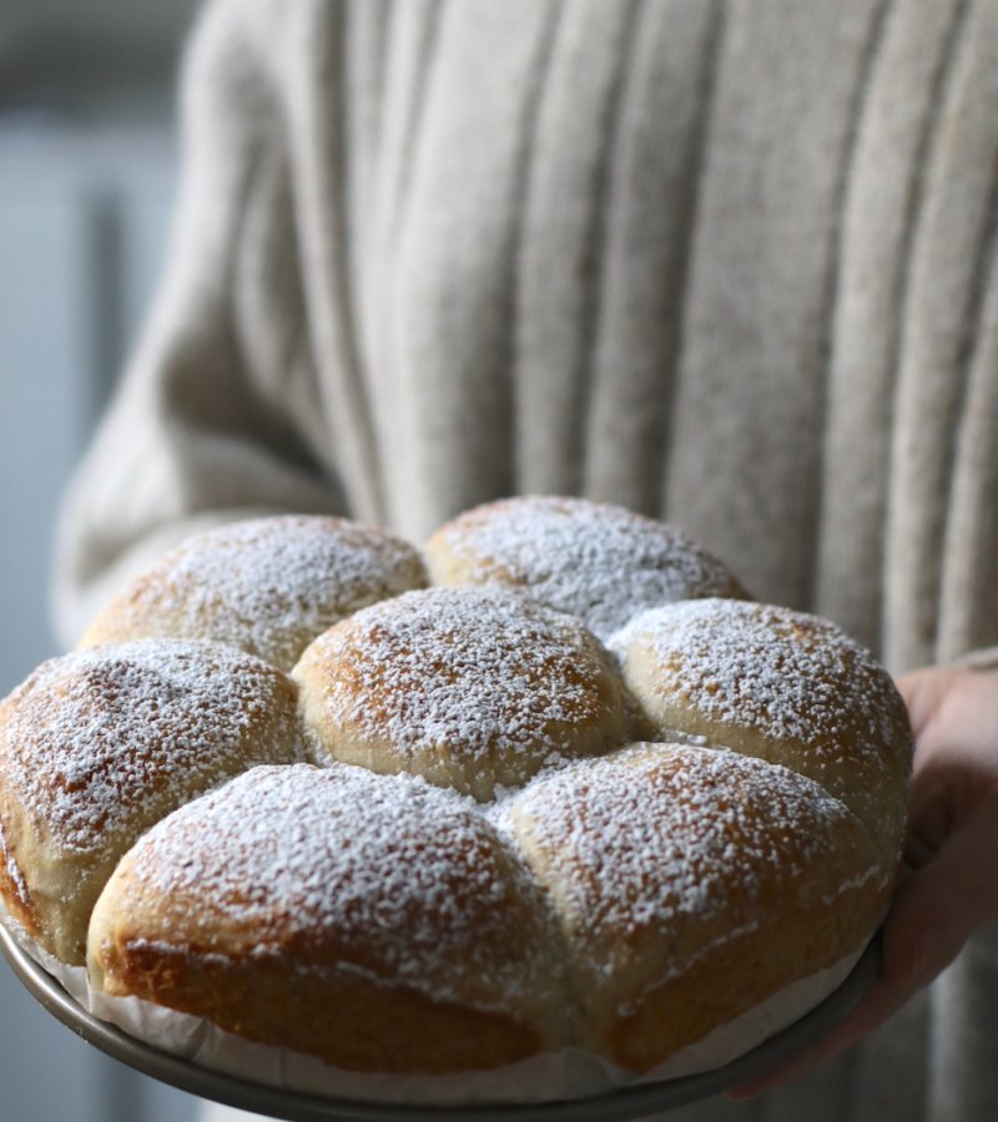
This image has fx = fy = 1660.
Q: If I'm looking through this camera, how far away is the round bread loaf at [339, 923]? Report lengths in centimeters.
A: Looks like 34.1 centimeters.
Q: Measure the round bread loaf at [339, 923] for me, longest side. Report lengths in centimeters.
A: Somewhere around 9.5 centimeters.
